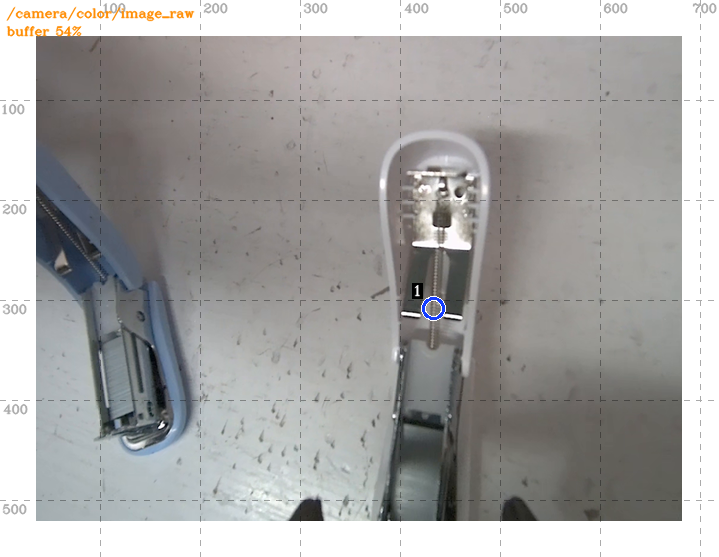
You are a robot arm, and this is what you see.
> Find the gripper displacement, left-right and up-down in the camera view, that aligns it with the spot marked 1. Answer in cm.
right 0.7, then up 3.2
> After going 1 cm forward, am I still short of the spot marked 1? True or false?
True
